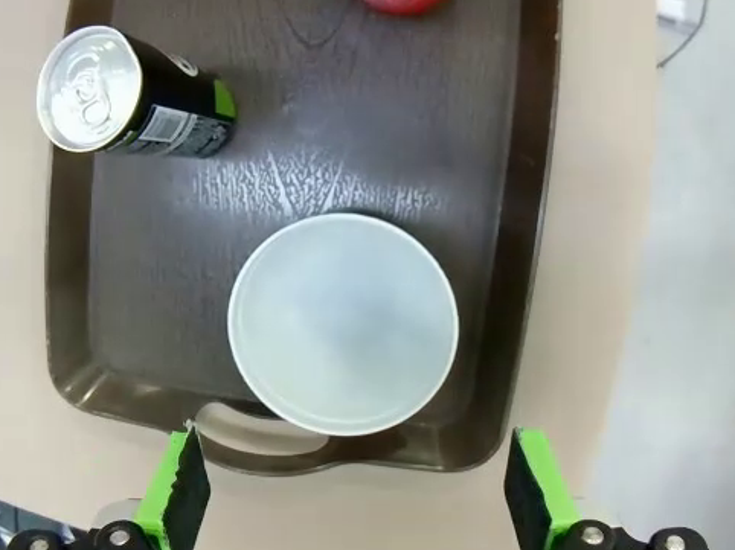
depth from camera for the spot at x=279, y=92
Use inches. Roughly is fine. Its depth is about 12 in.
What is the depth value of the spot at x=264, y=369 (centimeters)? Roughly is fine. It's roughly 28 cm from the lens.
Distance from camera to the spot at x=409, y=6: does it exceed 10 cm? Yes.
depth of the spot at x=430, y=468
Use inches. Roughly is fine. That's 12 in.
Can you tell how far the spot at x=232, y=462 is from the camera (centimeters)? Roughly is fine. Roughly 31 cm from the viewpoint.
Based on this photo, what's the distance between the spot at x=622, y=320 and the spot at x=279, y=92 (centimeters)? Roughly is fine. Estimated: 24 cm.
